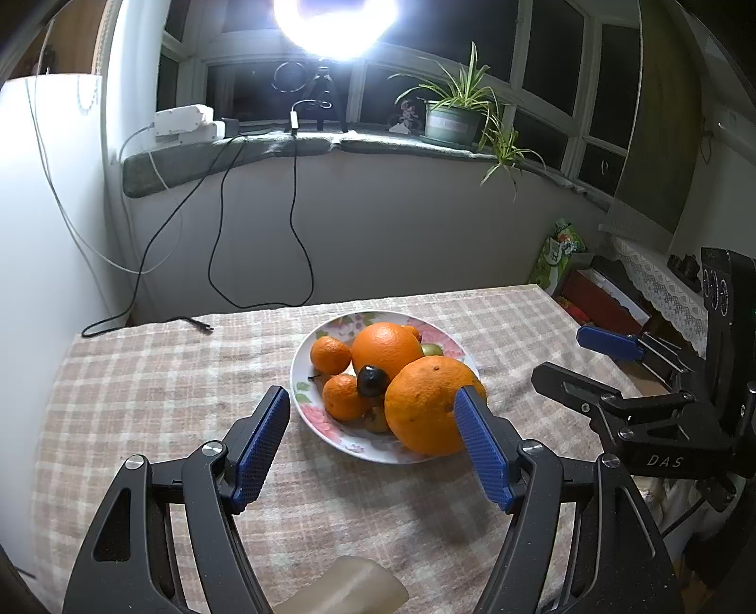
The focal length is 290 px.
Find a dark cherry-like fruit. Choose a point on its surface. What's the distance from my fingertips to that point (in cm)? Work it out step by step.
Where the fingertips would meet: at (372, 390), depth ≈ 13.1 cm
Dark cherry-like fruit: at (372, 380), depth ≈ 21.4 cm
Ahead = object depth − fingertip depth = 21.4 − 13.1 = 8.3 cm
Right of the fingertips ≈ 0.0 cm
Down from the fingertips ≈ 1.5 cm
Total distance = √(ahead² + right² + down²) = √(8.3² + 0.0² + 1.5²) = 8.4 cm
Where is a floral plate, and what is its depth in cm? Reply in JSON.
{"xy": [307, 416], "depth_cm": 21.7}
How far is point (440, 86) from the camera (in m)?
1.059
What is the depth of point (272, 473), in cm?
20.1
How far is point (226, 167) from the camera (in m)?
0.428
